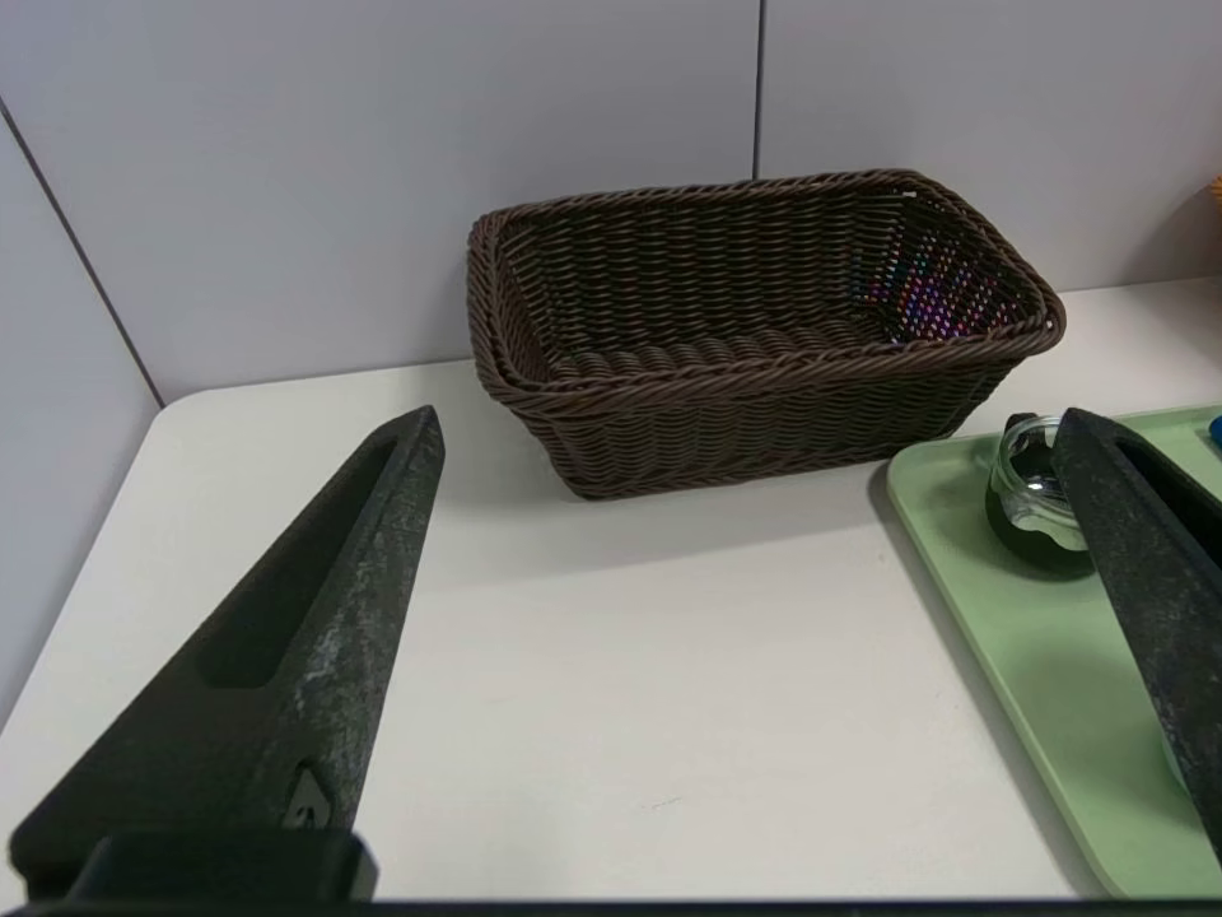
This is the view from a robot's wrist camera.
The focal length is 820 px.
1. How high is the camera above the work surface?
314 mm
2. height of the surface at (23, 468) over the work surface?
55 mm
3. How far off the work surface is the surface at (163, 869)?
254 mm
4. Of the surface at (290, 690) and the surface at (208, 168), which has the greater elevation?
The surface at (290, 690)
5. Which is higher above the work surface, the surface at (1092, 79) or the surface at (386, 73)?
The surface at (386, 73)
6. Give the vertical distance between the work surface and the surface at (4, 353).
100 mm
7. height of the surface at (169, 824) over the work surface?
253 mm
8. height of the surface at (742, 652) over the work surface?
0 mm
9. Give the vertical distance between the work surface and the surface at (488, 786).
0 mm
